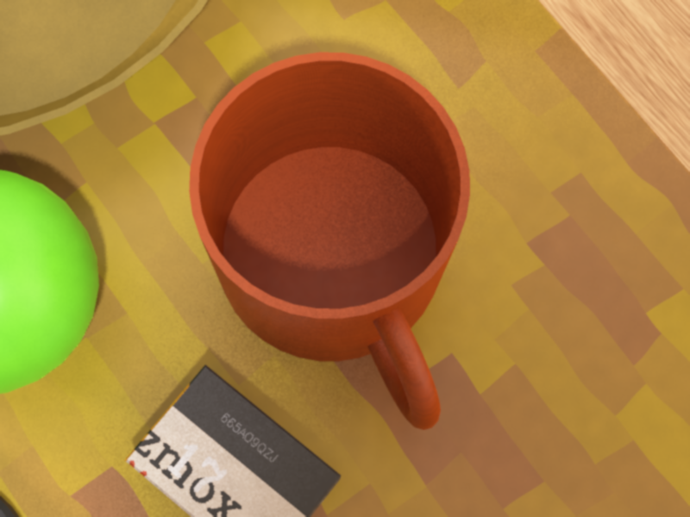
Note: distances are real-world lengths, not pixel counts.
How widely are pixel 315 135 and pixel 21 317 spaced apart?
0.131m

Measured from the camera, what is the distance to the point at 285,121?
379 millimetres

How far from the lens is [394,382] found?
1.210 ft

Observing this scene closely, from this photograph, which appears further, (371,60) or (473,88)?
(473,88)

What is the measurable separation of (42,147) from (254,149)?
3.66 inches

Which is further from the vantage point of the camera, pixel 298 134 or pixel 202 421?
pixel 298 134

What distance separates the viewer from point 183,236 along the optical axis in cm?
40.8

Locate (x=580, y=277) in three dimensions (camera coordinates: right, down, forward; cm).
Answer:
(9.2, 0.8, 40.6)

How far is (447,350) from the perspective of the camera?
1.306 ft

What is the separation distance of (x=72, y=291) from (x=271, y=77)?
0.098m

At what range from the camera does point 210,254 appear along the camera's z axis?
0.321 meters

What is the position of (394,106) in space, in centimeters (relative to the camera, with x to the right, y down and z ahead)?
(1.7, -5.2, 35.8)

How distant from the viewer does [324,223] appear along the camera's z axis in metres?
0.406

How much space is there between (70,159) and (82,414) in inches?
4.01

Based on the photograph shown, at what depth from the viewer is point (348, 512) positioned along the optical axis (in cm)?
38.2

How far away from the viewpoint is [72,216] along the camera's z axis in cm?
36.2

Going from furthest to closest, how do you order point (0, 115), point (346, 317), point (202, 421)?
point (0, 115) > point (202, 421) > point (346, 317)
